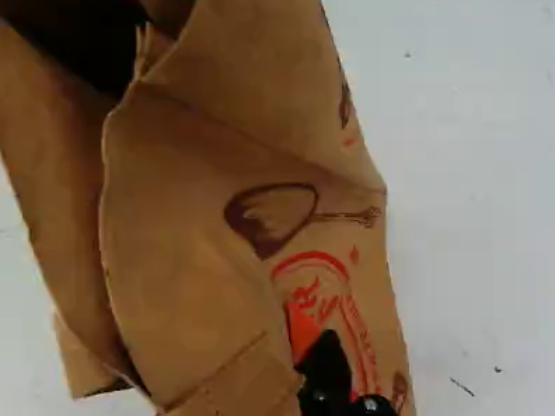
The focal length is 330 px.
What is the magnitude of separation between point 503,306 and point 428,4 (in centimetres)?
34.4

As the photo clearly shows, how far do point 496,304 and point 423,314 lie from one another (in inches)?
3.14

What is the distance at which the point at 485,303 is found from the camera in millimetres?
344

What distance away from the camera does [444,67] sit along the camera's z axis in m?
0.398

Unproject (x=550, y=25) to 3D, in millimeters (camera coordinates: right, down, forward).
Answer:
(309, -204, 408)

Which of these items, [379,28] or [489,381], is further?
[379,28]

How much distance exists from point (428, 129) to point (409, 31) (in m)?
0.113

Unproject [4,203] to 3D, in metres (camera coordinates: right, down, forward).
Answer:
(-0.296, -0.003, 0.370)

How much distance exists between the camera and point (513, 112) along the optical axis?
0.387 meters

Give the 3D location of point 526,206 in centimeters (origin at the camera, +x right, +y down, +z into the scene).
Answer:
(27.0, -0.1, 36.5)

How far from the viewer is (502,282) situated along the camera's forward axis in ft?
1.142

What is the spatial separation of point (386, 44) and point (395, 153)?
0.405ft

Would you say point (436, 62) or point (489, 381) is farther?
point (436, 62)

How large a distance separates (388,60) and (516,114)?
0.500 ft

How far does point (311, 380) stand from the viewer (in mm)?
126

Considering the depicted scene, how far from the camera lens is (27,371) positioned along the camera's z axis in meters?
0.331

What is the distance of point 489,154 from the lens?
1.238 ft

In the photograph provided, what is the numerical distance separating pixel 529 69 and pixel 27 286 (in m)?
0.599

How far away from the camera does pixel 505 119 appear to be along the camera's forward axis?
0.385 metres

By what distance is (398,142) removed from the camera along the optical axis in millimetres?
381
